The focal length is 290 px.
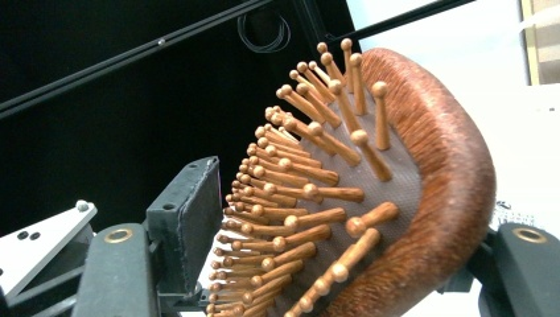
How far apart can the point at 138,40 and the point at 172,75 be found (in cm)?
18.1

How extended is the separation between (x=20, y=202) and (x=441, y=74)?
6.044 feet

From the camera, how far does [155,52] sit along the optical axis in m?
1.130

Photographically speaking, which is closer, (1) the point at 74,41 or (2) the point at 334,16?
(1) the point at 74,41

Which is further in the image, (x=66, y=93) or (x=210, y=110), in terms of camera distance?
(x=210, y=110)

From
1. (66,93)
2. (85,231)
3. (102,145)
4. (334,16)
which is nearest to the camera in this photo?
(85,231)

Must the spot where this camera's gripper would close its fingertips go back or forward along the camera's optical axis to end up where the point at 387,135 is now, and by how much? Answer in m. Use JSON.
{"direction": "back", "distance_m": 0.029}

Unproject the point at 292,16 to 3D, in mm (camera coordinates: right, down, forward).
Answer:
(67, -716, 1443)

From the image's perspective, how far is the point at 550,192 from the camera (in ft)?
0.524

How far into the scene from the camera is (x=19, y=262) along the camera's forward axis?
135mm

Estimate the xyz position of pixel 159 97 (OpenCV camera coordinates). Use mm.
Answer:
(-507, -259, 1209)

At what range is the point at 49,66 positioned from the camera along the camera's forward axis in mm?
1020

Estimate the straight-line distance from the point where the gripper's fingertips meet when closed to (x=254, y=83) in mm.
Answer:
1386

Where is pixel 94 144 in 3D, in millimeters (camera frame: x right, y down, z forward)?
(-724, -54, 1117)

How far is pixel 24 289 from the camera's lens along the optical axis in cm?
13.6

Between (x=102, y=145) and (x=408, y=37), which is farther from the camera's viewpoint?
(x=408, y=37)

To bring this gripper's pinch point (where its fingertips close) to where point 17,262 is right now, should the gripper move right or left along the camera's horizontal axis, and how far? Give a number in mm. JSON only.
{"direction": "left", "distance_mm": 133}

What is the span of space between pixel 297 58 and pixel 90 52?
925 millimetres

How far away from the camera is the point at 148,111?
1.195 metres

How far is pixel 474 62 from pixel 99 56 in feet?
5.035

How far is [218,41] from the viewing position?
1.323 m

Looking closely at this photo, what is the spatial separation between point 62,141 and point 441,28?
1624 millimetres

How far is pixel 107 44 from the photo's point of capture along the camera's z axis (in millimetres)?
1088

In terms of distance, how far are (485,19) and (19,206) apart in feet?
6.321

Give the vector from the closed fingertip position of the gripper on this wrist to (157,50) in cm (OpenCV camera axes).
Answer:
(-49.1, -43.4, 102.4)

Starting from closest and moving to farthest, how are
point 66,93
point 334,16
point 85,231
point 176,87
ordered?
point 85,231 < point 66,93 < point 176,87 < point 334,16

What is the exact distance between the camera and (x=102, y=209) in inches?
45.91
